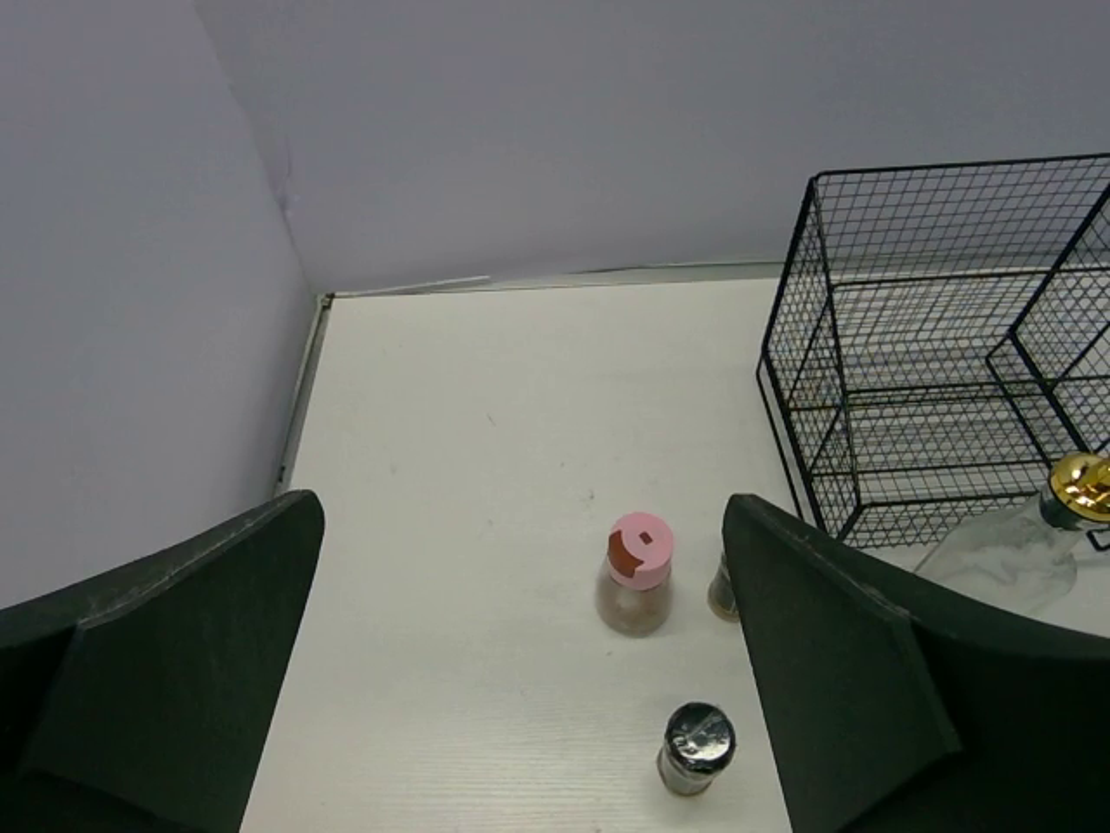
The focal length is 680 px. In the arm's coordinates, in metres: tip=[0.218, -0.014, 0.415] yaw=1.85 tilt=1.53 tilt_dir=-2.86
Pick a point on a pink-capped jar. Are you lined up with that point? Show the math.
Pink-capped jar: pixel (633, 582)
Going straight down, the gripper lands at: (572, 801)
Offset right in the image ~ 0.047 m
Offset up in the image ~ 0.124 m
Image right, in the arm's axes = (cos(yaw), sin(yaw)) = (cos(1.85), sin(1.85)) = (-0.276, 0.961)
Image up, in the arm's axes = (-sin(yaw), cos(yaw)) = (-0.961, -0.276)
Move = offset right * image right + offset up * image up = 0.047 * (-0.276, 0.961) + 0.124 * (-0.961, -0.276) = (-0.132, 0.011) m
New position = tip + move = (0.218, -0.014) + (-0.132, 0.011) = (0.086, -0.003) m
Distance to move = sqrt((-0.132)**2 + 0.011**2) = 0.132 m
Lined up (within 0.02 m)? 0.132 >= 0.02, so no
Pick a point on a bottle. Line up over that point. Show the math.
Bottle: pixel (1008, 559)
Going straight down, the gripper lands at: (572, 801)
Offset right in the image ~ 0.238 m
Offset up in the image ~ 0.085 m
Image right, in the arm's axes = (cos(yaw), sin(yaw)) = (cos(1.85), sin(1.85)) = (-0.276, 0.961)
Image up, in the arm's axes = (-sin(yaw), cos(yaw)) = (-0.961, -0.276)
Move = offset right * image right + offset up * image up = 0.238 * (-0.276, 0.961) + 0.085 * (-0.961, -0.276) = (-0.147, 0.205) m
New position = tip + move = (0.218, -0.014) + (-0.147, 0.205) = (0.071, 0.191) m
Distance to move = sqrt((-0.147)**2 + 0.205**2) = 0.252 m
Lined up already (within 0.02 m)? 0.252 >= 0.02, so no
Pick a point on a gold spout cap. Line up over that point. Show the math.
Gold spout cap: pixel (1081, 476)
Going straight down, the gripper lands at: (572, 801)
Offset right in the image ~ 0.246 m
Offset up in the image ~ 0.097 m
Image right, in the arm's axes = (cos(yaw), sin(yaw)) = (cos(1.85), sin(1.85)) = (-0.276, 0.961)
Image up, in the arm's axes = (-sin(yaw), cos(yaw)) = (-0.961, -0.276)
Move = offset right * image right + offset up * image up = 0.246 * (-0.276, 0.961) + 0.097 * (-0.961, -0.276) = (-0.161, 0.210) m
New position = tip + move = (0.218, -0.014) + (-0.161, 0.210) = (0.057, 0.196) m
Distance to move = sqrt((-0.161)**2 + 0.210**2) = 0.265 m
Lined up already (within 0.02 m)? 0.265 >= 0.02, so no
